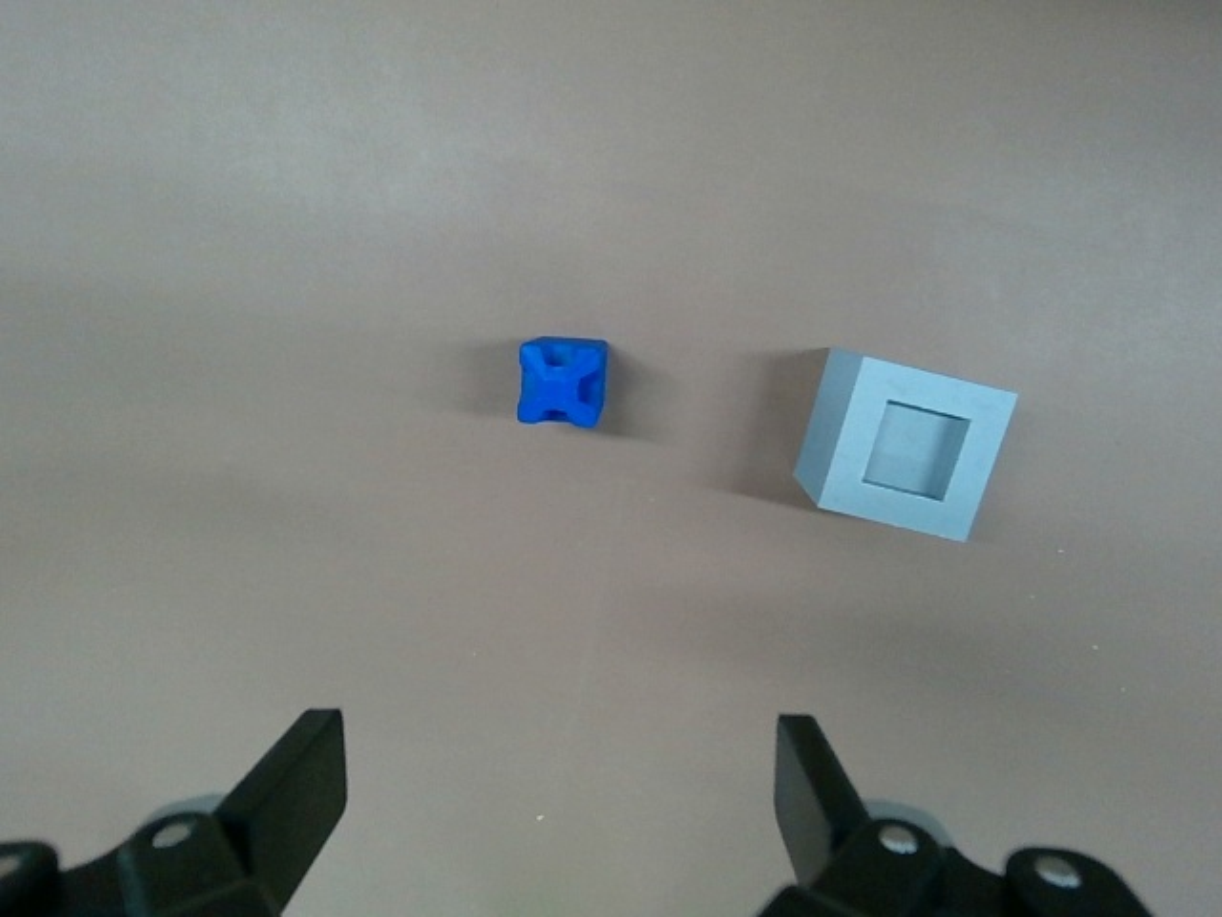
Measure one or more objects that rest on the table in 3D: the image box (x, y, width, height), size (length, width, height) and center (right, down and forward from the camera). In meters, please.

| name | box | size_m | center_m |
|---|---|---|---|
| light blue box | [794, 350, 224, 191] | [0.097, 0.090, 0.079] | [0.173, -0.013, 0.456] |

